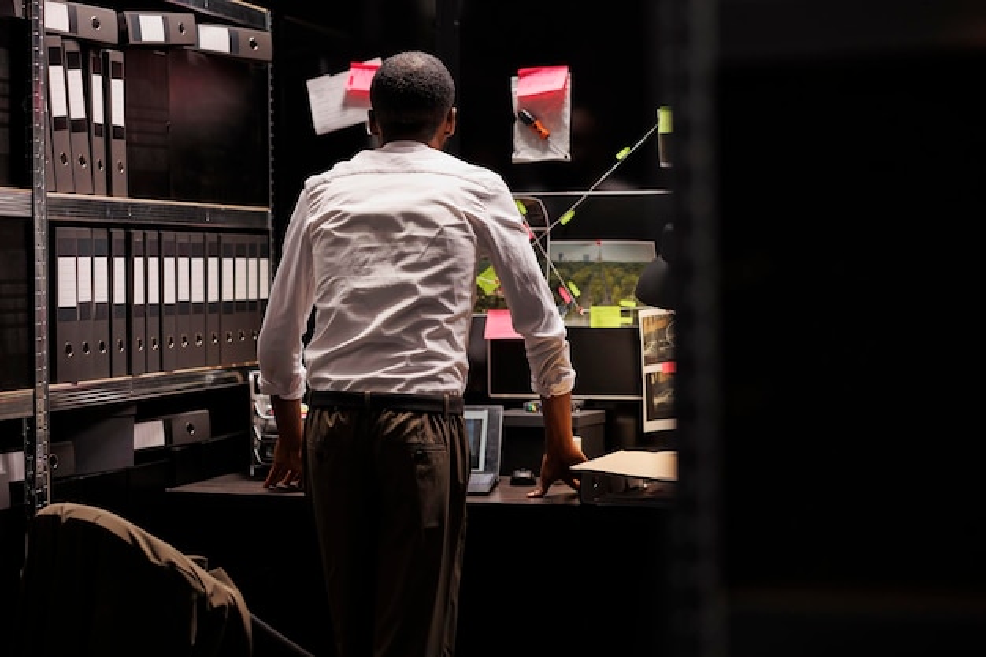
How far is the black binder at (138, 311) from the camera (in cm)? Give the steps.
Edges: (138, 230), (138, 374)
Actual size ≈ 32.2 cm
Size in pixels = 374 - 230 = 144 px
Focal length ≈ 1360 px
Depth = focal length × actual size / size in pixels = 1360 × 32.2 / 144 = 304.1 cm
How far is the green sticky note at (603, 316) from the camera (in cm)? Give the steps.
Edges: (589, 316), (621, 316)
Actual size ≈ 7.8 cm
Size in pixels = 621 - 589 = 32 px
Depth = focal length × actual size / size in pixels = 1360 × 7.8 / 32 = 331.5 cm
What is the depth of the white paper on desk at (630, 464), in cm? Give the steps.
Edges: (571, 467), (677, 466)
Actual size ≈ 22.0 cm
Size in pixels = √((677 - 571)² + (467 - 466)²) = 106 px
Depth = focal length × actual size / size in pixels = 1360 × 22.0 / 106 = 282.3 cm
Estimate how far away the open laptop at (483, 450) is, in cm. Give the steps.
Edges: (483, 405), (483, 495)
Actual size ≈ 20.7 cm
Size in pixels = 495 - 405 = 90 px
Depth = focal length × actual size / size in pixels = 1360 × 20.7 / 90 = 312.8 cm
